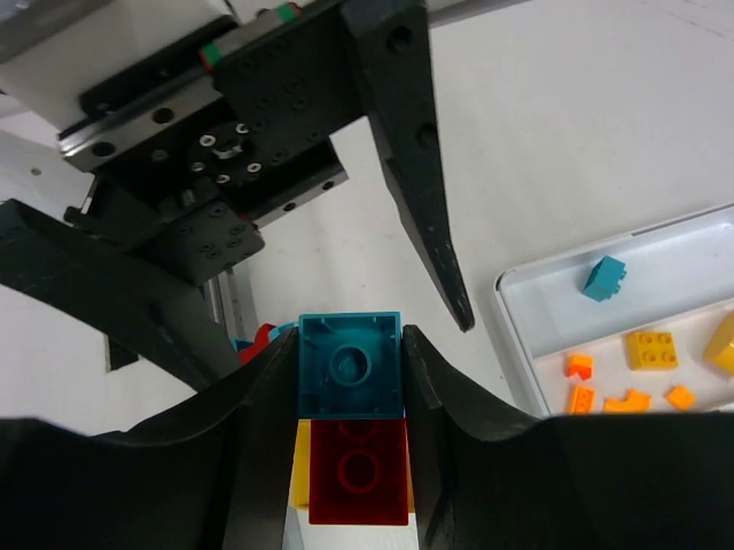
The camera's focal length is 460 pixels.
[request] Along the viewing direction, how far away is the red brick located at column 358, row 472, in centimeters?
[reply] 14.7 centimeters
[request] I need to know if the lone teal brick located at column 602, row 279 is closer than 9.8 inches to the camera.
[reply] no
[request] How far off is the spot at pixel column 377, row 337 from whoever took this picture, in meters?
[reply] 0.144 meters
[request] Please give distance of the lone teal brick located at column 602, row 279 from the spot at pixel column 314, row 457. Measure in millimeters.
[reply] 351 millimeters
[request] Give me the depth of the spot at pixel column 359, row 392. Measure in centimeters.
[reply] 13.9 centimeters
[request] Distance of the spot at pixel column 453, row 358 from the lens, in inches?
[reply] 17.2 inches
